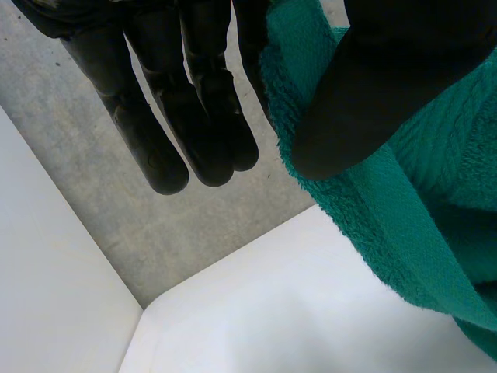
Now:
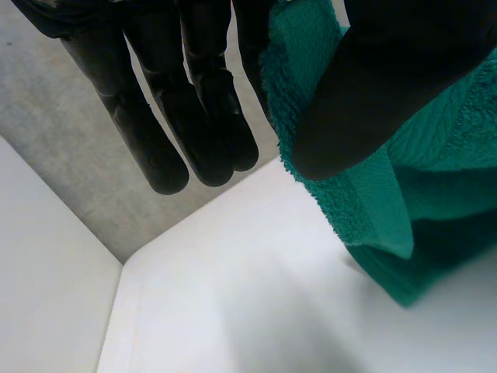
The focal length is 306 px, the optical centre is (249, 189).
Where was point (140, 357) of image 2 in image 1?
out of view
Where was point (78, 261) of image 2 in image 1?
[91, 301]
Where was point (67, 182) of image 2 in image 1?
[95, 209]
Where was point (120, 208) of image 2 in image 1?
[148, 243]
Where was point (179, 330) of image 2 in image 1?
out of view
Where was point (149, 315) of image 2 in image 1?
out of view
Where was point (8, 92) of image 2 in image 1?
[50, 111]
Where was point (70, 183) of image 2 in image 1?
[97, 210]
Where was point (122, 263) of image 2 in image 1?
[142, 308]
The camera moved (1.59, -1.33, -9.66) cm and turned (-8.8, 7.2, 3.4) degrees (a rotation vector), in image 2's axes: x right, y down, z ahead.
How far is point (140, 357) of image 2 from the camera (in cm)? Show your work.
In image 1: out of view, so can't triangulate
Estimated depth: about 40.5 cm
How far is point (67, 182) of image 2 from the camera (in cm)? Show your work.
In image 1: (95, 209)
Lens distortion: small
Corrected for the turn = (95, 209) rotated by (8.8, -7.2, -3.4) degrees = (44, 173)
Parallax in x = 44 - 67 = -23 px
Pixels from centre = 44 - 249 = -205 px
Depth = (focal length * move right - pixels from centre * move ahead) / parallax = (306 * 1.59 - (-205) * (-9.66)) / (-23) = (486.54 - 1980.3) / (-23) = -1493.76 / (-23) = 64.9 cm
